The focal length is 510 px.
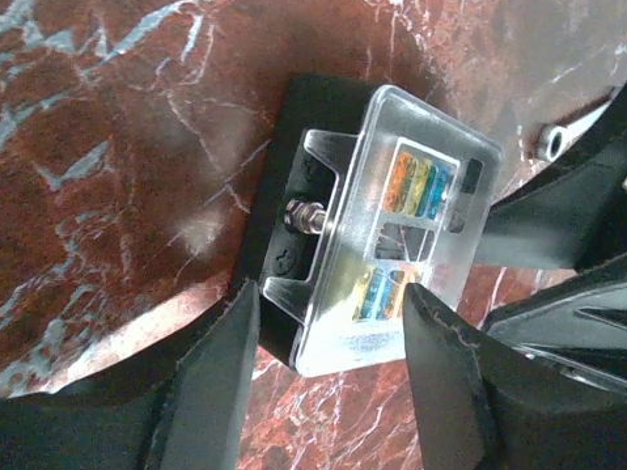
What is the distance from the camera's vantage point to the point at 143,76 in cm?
12.2

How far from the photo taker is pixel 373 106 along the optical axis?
133 mm

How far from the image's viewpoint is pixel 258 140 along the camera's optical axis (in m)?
0.152

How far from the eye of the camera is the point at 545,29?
0.259 m

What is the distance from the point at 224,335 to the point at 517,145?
8.98 inches

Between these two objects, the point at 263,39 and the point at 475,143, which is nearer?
the point at 263,39

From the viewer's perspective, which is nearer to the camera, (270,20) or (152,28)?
(152,28)

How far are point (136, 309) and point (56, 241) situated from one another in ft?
0.100

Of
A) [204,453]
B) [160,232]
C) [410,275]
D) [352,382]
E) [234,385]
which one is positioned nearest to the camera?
[204,453]

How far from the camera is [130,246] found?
0.441ft

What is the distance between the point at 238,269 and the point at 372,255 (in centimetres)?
4.2

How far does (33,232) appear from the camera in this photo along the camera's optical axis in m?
0.116

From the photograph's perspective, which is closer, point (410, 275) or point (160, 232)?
point (160, 232)

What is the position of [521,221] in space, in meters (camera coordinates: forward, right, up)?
(0.224, 0.093, 0.006)

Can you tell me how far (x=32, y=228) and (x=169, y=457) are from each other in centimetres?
6.7

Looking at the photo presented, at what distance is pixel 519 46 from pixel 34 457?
261 mm

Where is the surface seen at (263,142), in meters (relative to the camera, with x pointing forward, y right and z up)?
(0.154, -0.015, 0.028)

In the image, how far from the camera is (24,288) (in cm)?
11.9

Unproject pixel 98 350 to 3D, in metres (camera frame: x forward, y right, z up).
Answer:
(0.138, -0.057, -0.030)

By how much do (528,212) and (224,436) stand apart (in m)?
0.169

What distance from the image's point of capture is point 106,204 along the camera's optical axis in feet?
0.414

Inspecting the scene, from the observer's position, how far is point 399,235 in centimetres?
15.7

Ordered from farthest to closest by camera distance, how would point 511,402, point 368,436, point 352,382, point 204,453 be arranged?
point 368,436, point 352,382, point 204,453, point 511,402
